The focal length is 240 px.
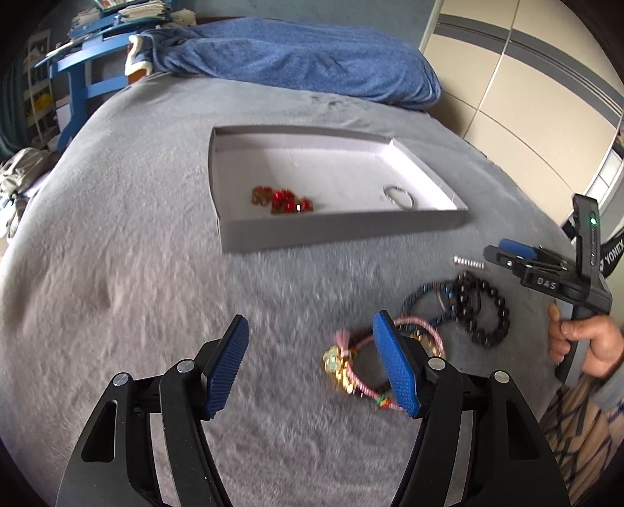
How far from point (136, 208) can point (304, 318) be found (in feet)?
0.64

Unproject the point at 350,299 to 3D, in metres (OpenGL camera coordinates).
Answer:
(0.029, -0.032, -0.179)

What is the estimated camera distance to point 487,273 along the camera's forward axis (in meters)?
0.24

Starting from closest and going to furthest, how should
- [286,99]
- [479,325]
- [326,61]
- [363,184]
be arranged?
[479,325] < [363,184] < [286,99] < [326,61]

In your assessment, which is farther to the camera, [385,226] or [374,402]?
[385,226]

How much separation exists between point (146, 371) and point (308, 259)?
5.82 inches

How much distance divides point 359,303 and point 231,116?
0.42 m

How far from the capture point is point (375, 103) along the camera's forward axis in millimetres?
833

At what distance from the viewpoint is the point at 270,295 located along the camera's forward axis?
6.59 inches

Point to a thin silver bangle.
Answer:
[398, 197]

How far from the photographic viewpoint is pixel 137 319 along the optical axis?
0.420 ft

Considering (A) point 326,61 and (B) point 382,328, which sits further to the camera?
(A) point 326,61

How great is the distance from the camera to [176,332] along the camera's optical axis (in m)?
0.13

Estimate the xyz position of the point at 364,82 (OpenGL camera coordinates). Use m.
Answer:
(0.221, 0.740, -0.799)

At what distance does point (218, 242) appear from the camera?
0.617 ft

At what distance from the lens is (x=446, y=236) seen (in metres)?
0.27

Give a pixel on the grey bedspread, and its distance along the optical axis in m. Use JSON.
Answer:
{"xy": [117, 273], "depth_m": 0.144}

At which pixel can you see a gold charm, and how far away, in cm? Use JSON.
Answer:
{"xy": [341, 375], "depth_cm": 13.5}

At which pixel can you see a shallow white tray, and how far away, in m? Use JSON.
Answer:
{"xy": [343, 234], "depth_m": 0.207}

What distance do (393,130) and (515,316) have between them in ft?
1.79

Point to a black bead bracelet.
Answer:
[488,312]

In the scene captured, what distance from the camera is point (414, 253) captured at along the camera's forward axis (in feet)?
0.76

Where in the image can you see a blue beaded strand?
(427, 296)
